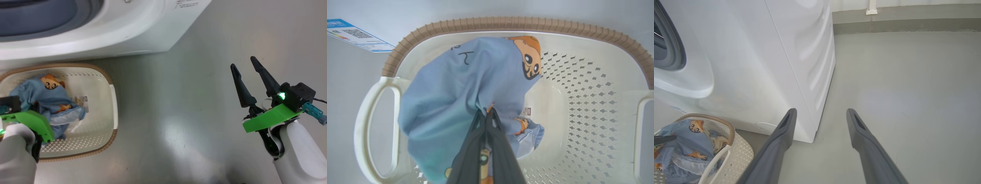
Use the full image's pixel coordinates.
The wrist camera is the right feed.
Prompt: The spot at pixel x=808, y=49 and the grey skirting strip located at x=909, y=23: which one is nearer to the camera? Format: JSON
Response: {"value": "spot at pixel x=808, y=49"}

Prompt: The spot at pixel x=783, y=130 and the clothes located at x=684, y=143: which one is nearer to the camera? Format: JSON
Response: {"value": "spot at pixel x=783, y=130"}

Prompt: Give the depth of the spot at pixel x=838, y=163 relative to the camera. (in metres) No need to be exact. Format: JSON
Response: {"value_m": 0.35}

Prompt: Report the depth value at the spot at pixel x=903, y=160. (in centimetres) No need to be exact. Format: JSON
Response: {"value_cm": 32}

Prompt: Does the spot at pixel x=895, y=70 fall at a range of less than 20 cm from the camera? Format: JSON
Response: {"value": false}

